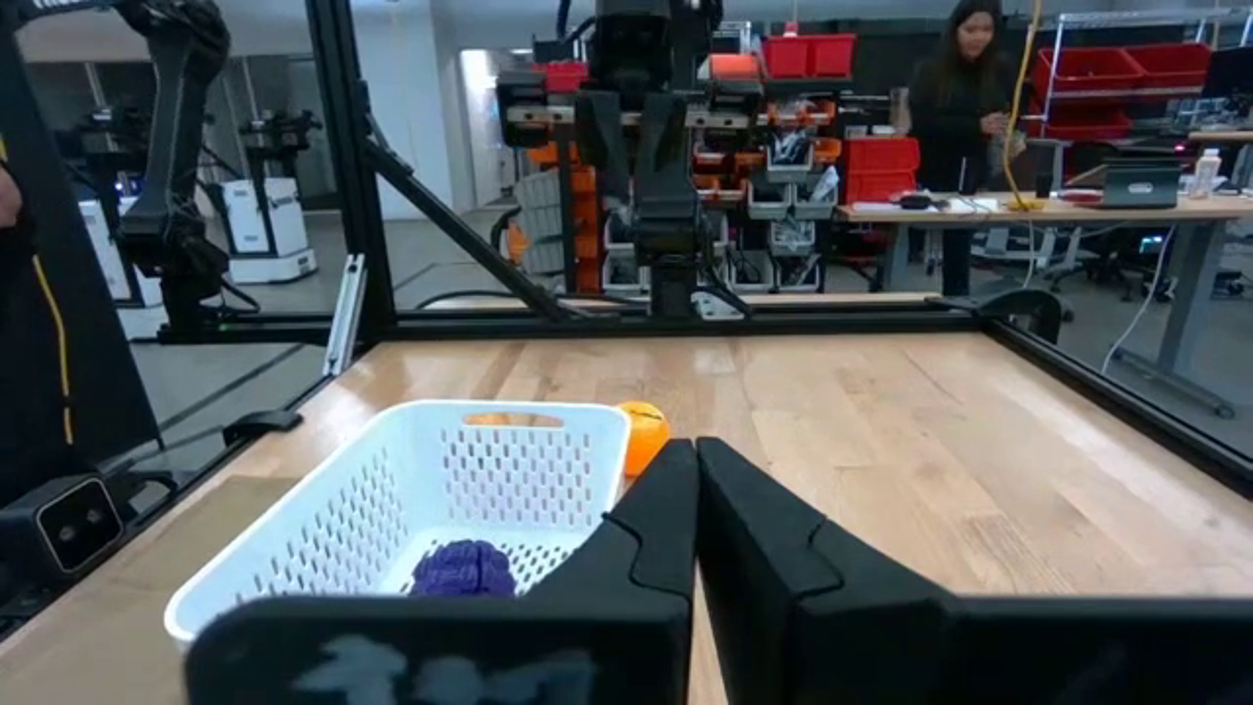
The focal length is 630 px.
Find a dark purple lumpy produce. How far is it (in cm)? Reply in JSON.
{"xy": [463, 568], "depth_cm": 29.4}
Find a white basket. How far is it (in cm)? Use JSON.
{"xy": [437, 480], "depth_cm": 38.8}
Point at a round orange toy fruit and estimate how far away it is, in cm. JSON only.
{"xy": [650, 427], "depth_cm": 44.0}
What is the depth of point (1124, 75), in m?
3.556
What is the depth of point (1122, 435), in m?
0.483
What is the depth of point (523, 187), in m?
2.742
